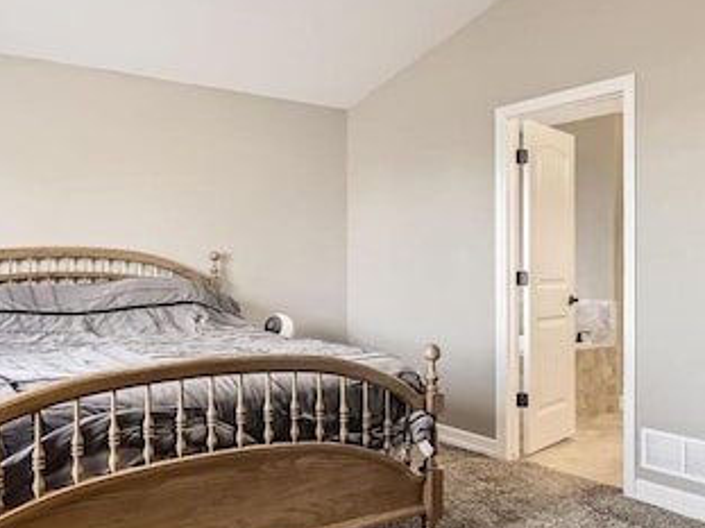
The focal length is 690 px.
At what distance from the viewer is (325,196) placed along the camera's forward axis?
5.03m

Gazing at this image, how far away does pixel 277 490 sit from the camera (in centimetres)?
221

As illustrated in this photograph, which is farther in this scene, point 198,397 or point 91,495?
point 198,397

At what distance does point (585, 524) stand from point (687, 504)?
53cm

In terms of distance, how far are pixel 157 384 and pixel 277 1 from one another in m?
2.48

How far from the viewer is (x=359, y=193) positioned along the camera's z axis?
5052mm

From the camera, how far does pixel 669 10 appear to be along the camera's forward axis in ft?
11.1

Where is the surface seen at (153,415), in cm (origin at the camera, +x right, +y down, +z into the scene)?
(-60, 46, 200)

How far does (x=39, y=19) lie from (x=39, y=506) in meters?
2.74

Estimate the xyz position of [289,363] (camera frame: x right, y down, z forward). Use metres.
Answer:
(-0.22, 0.33, 2.25)

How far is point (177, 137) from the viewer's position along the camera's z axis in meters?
4.34

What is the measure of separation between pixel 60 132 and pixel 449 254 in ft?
8.00

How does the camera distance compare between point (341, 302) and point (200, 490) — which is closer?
point (200, 490)

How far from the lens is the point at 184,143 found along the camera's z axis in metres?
4.37

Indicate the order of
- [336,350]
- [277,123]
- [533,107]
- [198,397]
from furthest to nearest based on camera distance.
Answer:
[277,123]
[533,107]
[336,350]
[198,397]

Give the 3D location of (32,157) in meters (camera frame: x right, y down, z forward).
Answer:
(-1.83, -0.61, 3.78)

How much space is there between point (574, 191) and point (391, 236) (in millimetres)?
1268

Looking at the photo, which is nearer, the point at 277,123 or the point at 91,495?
the point at 91,495

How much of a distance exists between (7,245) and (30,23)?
1188 mm

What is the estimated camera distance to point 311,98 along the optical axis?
16.1 feet

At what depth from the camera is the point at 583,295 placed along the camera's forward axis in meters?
5.48

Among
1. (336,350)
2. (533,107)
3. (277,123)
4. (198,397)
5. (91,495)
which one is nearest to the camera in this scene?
(91,495)

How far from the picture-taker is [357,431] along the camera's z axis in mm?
2567
